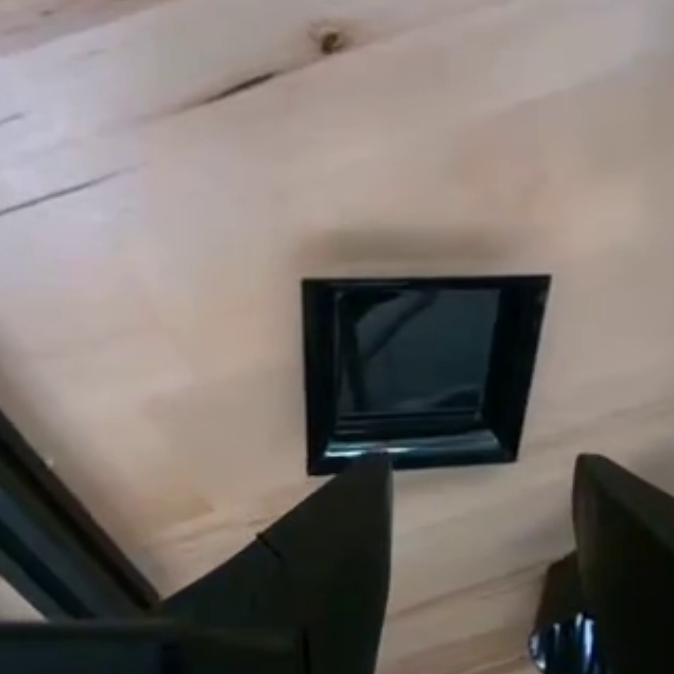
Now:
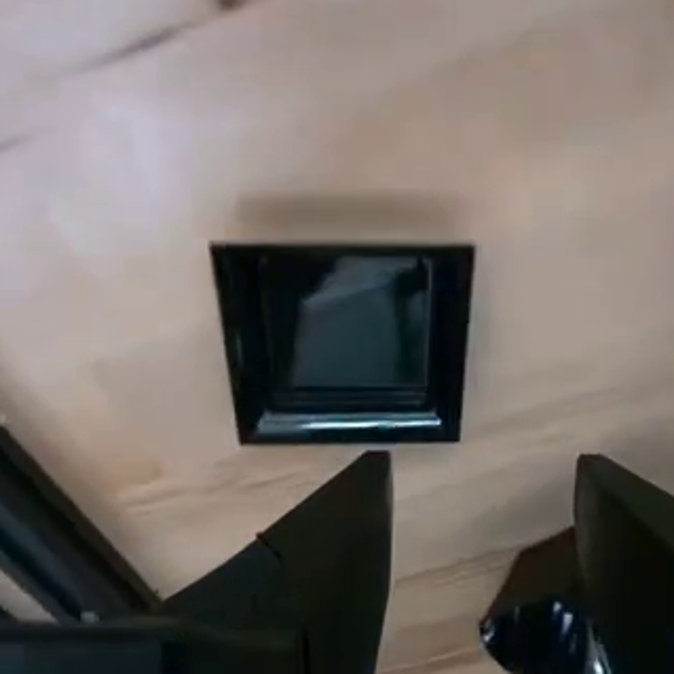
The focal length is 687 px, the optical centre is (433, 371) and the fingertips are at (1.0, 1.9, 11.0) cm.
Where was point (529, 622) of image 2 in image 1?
[565, 630]
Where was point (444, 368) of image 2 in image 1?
[501, 392]
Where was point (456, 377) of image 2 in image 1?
[517, 401]
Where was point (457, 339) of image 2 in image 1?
[522, 364]
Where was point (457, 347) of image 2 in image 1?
[521, 372]
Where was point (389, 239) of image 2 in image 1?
[463, 271]
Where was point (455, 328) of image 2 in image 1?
[518, 353]
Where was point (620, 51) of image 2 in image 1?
out of view
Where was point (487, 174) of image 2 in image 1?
[549, 207]
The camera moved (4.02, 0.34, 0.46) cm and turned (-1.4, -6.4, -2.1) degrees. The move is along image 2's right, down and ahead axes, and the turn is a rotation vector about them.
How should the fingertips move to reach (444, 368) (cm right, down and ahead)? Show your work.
Same point in image 1: (501, 392)
Lens distortion: small
With the camera's turn undone = (501, 392) rotated by (1.4, 6.4, 2.1) degrees = (579, 379)
Shift in x = 579 - 444 = 135 px
Pixels from centre = 579 - 433 = 146 px
Depth = (focal length * move right - pixels from centre * move ahead) / shift = (687 * 4.02 - 146 * 0.46) / 135 = (2761.74 - 67.16) / 135 = 2694.58 / 135 = 20.0 cm
Right of the camera = (x - centre x) * depth / focal length = (444 - 433) * 20.0 / 687 = 0.3 cm
Down from the camera = (y - centre y) * depth / focal length = (368 - 371) * 20.0 / 687 = -0.1 cm
From the fingertips = (right, down, depth) - fingertips = (0.3, -0.1, 20.0) - (1.0, 1.9, 11.0) = (-0.7, -2.0, 9.0) cm
Is that point where the fingertips would close? no
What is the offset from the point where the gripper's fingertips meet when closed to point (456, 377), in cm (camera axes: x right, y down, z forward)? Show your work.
Same point in image 1: (517, 401)
Lens distortion: small
With the camera's turn undone = (517, 401) rotated by (1.4, 6.4, 2.1) degrees = (595, 389)
Shift in x = 595 - 456 = 139 px
Pixels from centre = 595 - 433 = 162 px
Depth = (focal length * move right - pixels from centre * move ahead) / shift = (687 * 4.02 - 162 * 0.46) / 139 = (2761.74 - 74.52) / 139 = 2687.22 / 139 = 19.3 cm
Right of the camera = (x - centre x) * depth / focal length = (456 - 433) * 19.3 / 687 = 0.6 cm
Down from the camera = (y - centre y) * depth / focal length = (377 - 371) * 19.3 / 687 = 0.2 cm
From the fingertips = (right, down, depth) - fingertips = (0.6, 0.2, 19.3) - (1.0, 1.9, 11.0) = (-0.4, -1.7, 8.3) cm
Is that point where the fingertips would close? no
